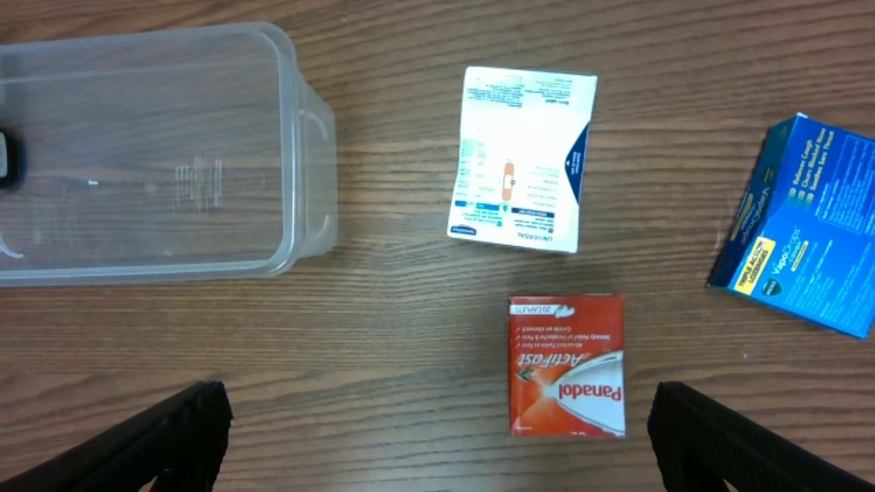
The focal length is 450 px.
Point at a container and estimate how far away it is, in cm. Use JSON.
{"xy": [168, 125], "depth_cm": 34.2}
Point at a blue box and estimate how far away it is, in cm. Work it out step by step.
Position in the image: (797, 257)
Edges: (787, 311), (851, 132)
Size in pixels = √((851 − 787)² + (311 − 132)²) = 190 px
Real size ≈ 11.0 cm
Depth = focal length × real size / size in pixels = 450 × 11.0 / 190 = 26.1 cm
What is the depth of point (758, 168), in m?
0.283
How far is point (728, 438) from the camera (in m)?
0.070
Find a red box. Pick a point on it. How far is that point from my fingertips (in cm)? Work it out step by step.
Where the fingertips would meet: at (432, 407), depth ≈ 9.5 cm
Red box: at (566, 328), depth ≈ 27.5 cm
Ahead = object depth − fingertip depth = 27.5 − 9.5 = 18.0 cm
Right of the fingertips ≈ 8.3 cm
Down from the fingertips ≈ 1.8 cm
Straight-line distance = √(ahead² + right² + down²) = √(18.0² + 8.3² + 1.8²) = 19.9 cm
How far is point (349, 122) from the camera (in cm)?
32.4
